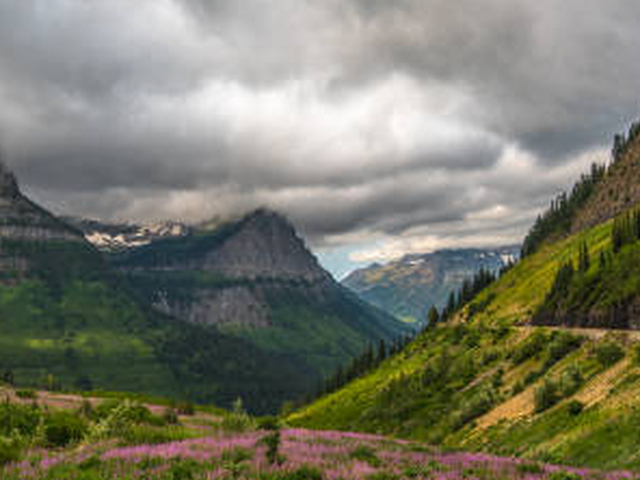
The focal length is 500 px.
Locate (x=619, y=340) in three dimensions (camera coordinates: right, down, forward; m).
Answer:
(27.14, 9.21, 45.81)

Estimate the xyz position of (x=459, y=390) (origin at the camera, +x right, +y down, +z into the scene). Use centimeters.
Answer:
(2032, 2216, 7342)

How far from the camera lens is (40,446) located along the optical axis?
1454 cm

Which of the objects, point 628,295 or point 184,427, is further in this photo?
point 628,295

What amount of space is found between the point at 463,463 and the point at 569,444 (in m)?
19.0

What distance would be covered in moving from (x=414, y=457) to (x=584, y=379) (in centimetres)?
3427

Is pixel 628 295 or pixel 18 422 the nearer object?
pixel 18 422

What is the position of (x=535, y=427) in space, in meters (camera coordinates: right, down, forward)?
(15.07, 13.21, 35.29)

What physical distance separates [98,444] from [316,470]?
26.5ft

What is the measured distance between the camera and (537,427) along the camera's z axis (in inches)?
1372

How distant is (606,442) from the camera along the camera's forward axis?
25.1 meters

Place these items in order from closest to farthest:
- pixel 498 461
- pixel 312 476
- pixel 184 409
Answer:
pixel 312 476 → pixel 498 461 → pixel 184 409

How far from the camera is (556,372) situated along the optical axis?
48.5 metres

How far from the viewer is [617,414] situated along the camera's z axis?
28.3m

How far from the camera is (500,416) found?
46.2 meters

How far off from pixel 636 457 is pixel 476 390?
46.6 metres

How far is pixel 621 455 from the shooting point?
22.2m

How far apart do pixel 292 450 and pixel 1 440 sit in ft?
26.4

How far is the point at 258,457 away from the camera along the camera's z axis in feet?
37.5

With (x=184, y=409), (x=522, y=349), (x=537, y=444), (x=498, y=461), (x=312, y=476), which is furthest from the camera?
(x=522, y=349)

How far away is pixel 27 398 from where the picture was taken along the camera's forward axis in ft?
106

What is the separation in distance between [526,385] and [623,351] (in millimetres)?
13610
